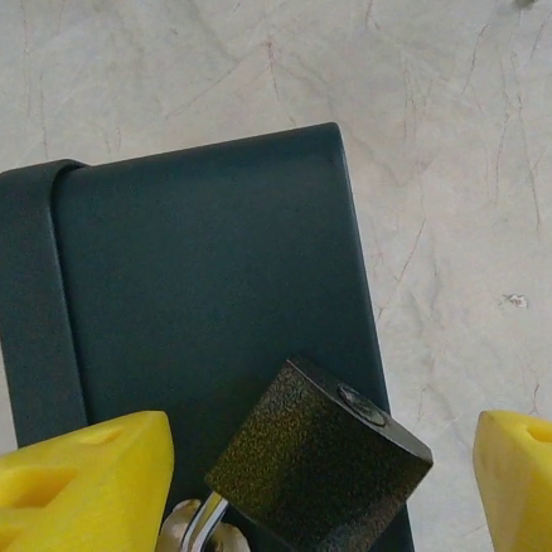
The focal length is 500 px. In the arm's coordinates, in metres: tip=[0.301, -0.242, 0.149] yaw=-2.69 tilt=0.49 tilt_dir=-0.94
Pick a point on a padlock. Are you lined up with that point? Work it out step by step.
Padlock: pixel (320, 458)
Where the gripper would land: (323, 438)
Gap right in the image ≈ 0.000 m
Gap up in the image ≈ 0.000 m
Image right, in the arm's axes = (cos(yaw), sin(yaw)) = (cos(-2.69), sin(-2.69)) = (-0.900, -0.436)
Image up, in the arm's axes = (-sin(yaw), cos(yaw)) = (0.436, -0.900)
Move = gap right · image right + gap up · image up = 0.000 · (-0.900, -0.436) + 0.000 · (0.436, -0.900) = (0.000, 0.000) m
New position = tip + move = (0.301, -0.242) + (0.000, 0.000) = (0.301, -0.242) m
Length of the move = √(0.000² + 0.000²) = 0.000 m
Lined up (within 0.02 m)? 0.000 < 0.02, so yes
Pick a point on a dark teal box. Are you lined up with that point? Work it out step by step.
Dark teal box: pixel (188, 275)
Where the gripper would land: (323, 438)
Gap right in the image ≈ -0.027 m
Gap up in the image ≈ 0.031 m
Image right, in the arm's axes = (cos(yaw), sin(yaw)) = (cos(-2.69), sin(-2.69)) = (-0.900, -0.436)
Image up, in the arm's axes = (-sin(yaw), cos(yaw)) = (0.436, -0.900)
Move = gap right · image right + gap up · image up = -0.027 · (-0.900, -0.436) + 0.031 · (0.436, -0.900) = (0.038, -0.016) m
New position = tip + move = (0.301, -0.242) + (0.038, -0.016) = (0.339, -0.258) m
Length of the move = √(0.038² + (-0.016)²) = 0.041 m
Lined up (within 0.02 m)? 0.041 ≥ 0.02, so no
